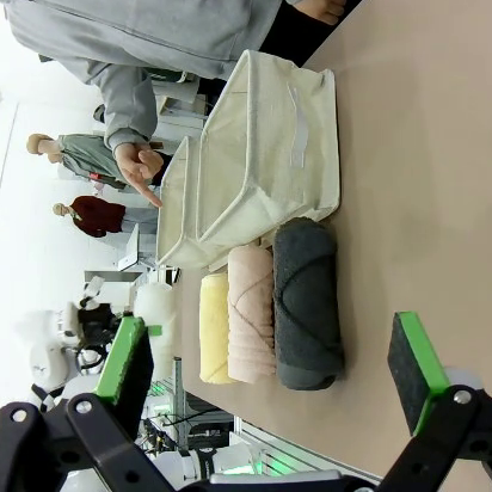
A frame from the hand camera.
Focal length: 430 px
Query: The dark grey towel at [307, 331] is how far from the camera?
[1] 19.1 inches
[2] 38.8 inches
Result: [1]
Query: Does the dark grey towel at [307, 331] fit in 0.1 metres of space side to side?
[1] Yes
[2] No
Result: [1]
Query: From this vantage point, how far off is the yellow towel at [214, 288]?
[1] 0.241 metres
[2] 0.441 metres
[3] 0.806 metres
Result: [3]
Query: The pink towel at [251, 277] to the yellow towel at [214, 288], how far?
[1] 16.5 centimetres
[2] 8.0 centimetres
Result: [1]
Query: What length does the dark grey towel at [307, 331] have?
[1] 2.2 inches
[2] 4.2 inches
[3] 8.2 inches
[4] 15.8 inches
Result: [3]
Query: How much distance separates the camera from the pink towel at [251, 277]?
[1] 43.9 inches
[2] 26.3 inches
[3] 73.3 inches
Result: [2]
